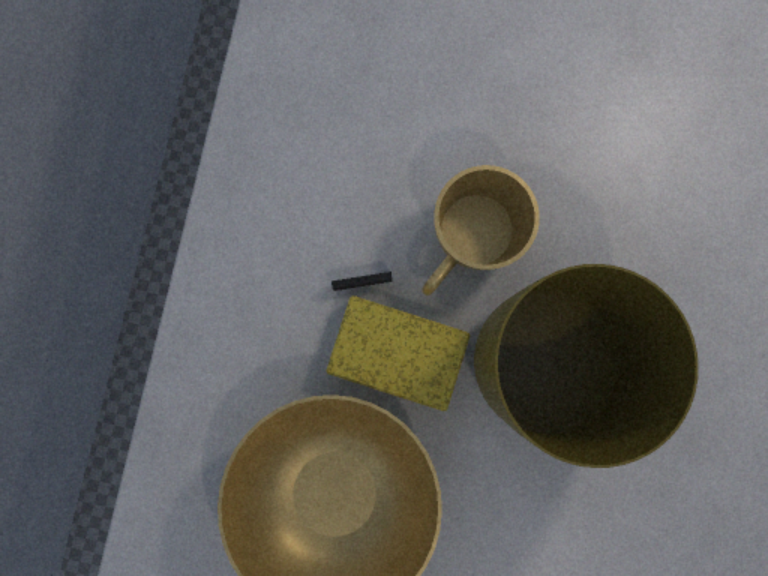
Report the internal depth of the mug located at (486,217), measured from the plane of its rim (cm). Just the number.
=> 6.7
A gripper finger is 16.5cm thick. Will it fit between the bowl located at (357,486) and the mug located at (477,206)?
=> no
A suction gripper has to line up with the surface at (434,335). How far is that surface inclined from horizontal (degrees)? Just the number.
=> 0
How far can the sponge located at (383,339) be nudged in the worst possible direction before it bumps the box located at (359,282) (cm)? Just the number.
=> 0.9
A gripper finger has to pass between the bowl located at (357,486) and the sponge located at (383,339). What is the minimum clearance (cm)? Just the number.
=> 2.0
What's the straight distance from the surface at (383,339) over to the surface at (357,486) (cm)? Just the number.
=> 13.1
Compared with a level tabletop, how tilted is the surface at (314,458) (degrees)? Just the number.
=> 6
